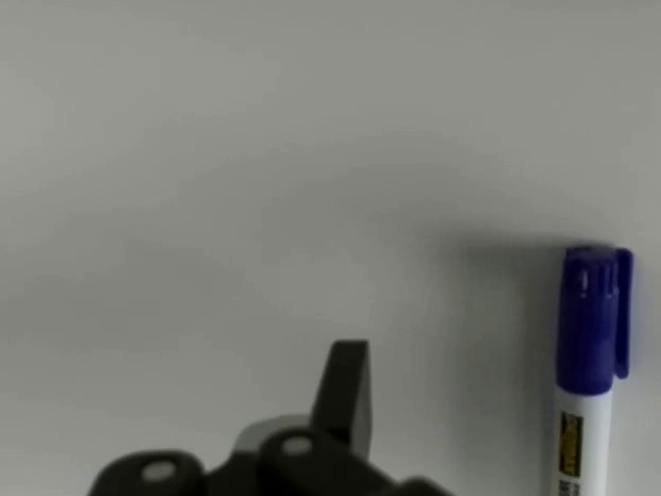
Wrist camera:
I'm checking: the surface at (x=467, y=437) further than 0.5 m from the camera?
No

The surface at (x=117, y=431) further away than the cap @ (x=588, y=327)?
Yes

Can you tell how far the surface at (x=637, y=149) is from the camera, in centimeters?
Somewhere near 19.0 cm.

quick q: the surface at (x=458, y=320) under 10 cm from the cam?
No

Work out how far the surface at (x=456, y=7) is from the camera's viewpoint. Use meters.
Looks like 0.187 m.

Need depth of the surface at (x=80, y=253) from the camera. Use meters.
The depth is 0.228 m.

